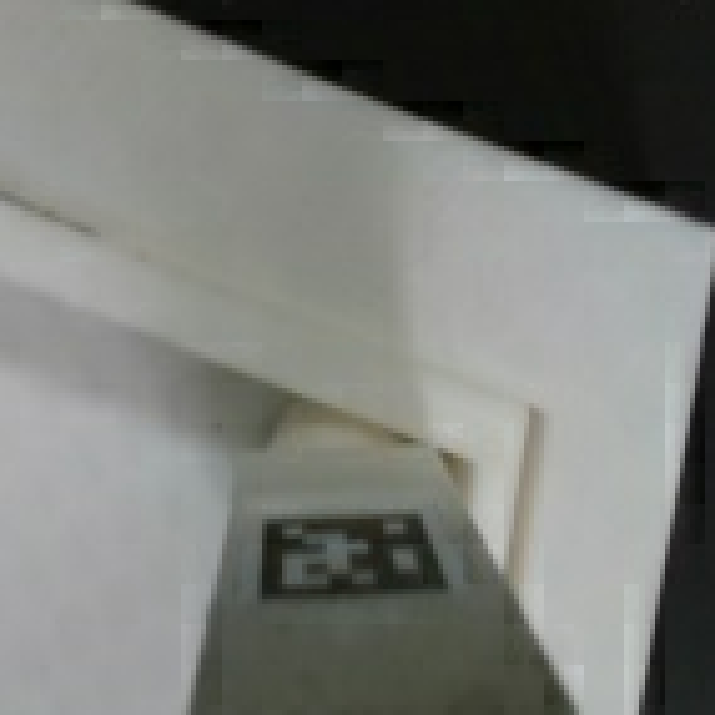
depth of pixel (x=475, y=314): 11.8 cm
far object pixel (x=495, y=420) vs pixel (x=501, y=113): pixel (x=501, y=113)
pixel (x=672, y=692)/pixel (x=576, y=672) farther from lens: pixel (x=672, y=692)
